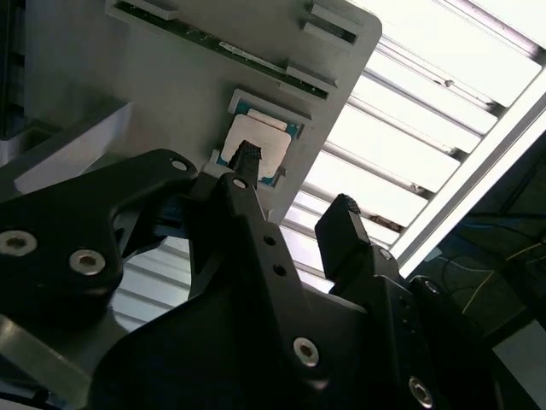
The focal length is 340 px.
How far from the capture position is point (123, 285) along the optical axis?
0.354 metres

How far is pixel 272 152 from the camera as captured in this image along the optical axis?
0.244m

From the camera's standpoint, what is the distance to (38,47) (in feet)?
0.746

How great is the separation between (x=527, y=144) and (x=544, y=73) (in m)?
0.052

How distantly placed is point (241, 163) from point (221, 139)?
12.7 centimetres

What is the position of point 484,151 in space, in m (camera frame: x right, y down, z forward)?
(0.164, -0.039, 0.259)

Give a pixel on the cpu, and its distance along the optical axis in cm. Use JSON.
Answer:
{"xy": [265, 139], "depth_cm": 23.9}

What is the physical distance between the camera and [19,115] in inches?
9.98

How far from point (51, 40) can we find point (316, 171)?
0.684ft

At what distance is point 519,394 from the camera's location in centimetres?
8.5

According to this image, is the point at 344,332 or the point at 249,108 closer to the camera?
the point at 344,332

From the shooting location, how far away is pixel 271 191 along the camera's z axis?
10.42 inches

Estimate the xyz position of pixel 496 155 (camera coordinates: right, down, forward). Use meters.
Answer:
(0.175, -0.037, 0.260)

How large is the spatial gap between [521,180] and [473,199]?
1.074 meters

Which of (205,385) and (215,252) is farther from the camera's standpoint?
(215,252)

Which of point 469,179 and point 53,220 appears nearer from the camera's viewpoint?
point 53,220

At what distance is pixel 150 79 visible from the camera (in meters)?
0.236

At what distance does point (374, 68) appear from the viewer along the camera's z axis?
0.232 m
